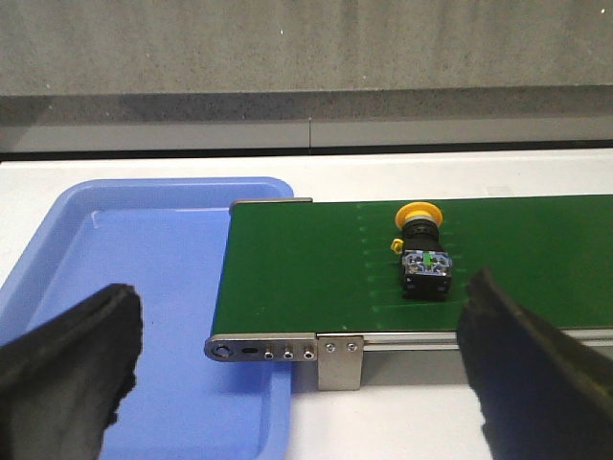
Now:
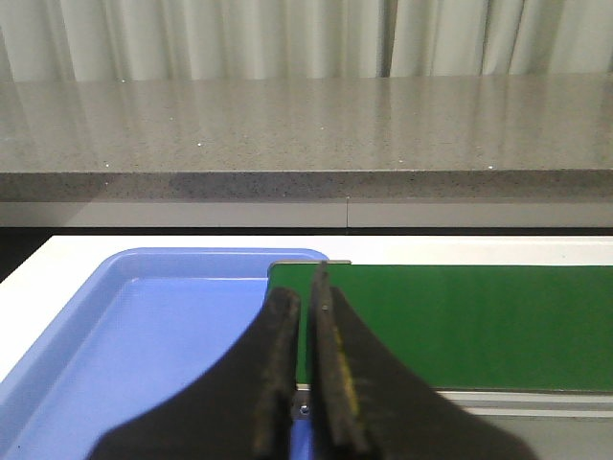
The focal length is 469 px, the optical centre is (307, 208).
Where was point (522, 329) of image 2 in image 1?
[470, 266]
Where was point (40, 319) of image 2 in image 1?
[2, 259]
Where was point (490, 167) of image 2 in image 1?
[455, 83]
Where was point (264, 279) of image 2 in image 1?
[228, 208]
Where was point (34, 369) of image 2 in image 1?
[3, 318]
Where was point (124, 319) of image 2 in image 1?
[89, 256]
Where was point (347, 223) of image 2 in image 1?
[310, 143]
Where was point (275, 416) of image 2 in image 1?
on the gripper
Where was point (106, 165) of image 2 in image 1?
[47, 85]
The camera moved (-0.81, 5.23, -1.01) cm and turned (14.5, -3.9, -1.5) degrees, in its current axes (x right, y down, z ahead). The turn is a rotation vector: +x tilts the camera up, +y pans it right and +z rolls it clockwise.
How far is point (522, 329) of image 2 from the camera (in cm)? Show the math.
Match in image 1: (470, 266)
Lens distortion: small
Without the rotation = (470, 266) rotated by (-14.5, 3.9, 1.5) degrees = (516, 402)
Disparity in y = 402 - 329 = 73 px
Pixels from centre = 402 - 208 = 194 px
Depth = (focal length * move down - pixels from centre * move ahead) / disparity = (469 * 5.23 - 194 * (-1.01)) / 73 = (2452.87 - (-195.94)) / 73 = 2648.81 / 73 = 36.3 cm
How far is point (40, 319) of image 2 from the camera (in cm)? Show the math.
Match in image 1: (2, 259)
Lens distortion: small
Without the rotation = (2, 259) rotated by (-14.5, 3.9, 1.5) degrees = (27, 372)
Disparity in y = 372 - 319 = 53 px
Pixels from centre = 372 - 208 = 164 px
Depth = (focal length * move down - pixels from centre * move ahead) / disparity = (469 * 5.23 - 164 * (-1.01)) / 53 = (2452.87 - (-165.64)) / 53 = 2618.51 / 53 = 49.4 cm
